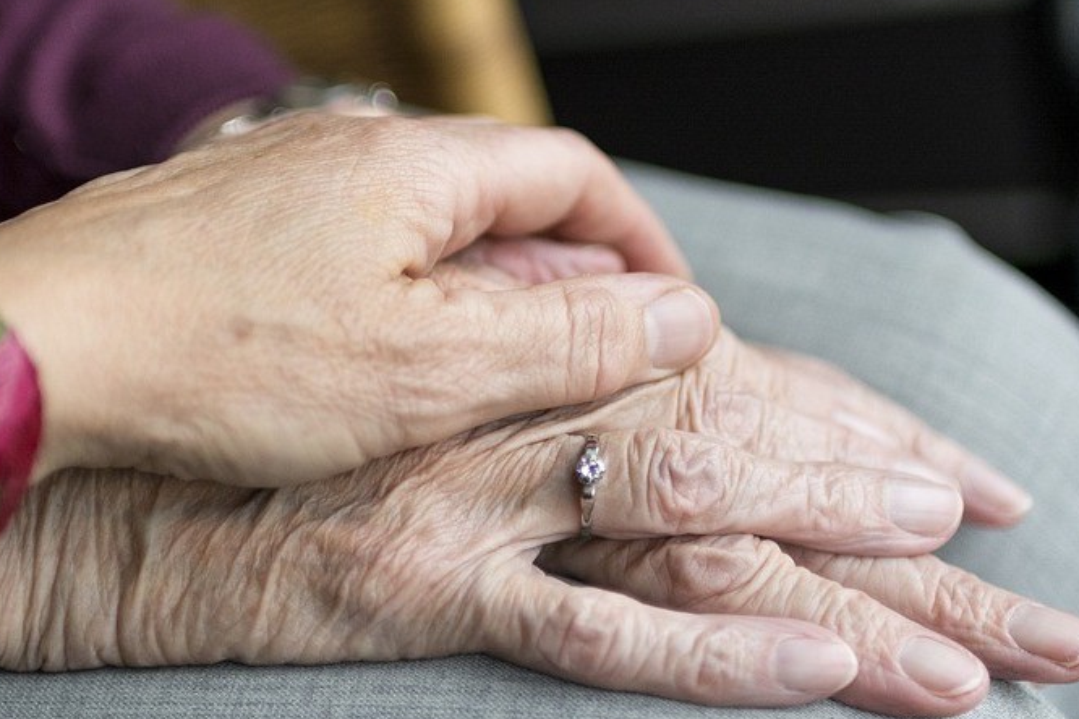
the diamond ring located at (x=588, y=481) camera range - 38.0 cm
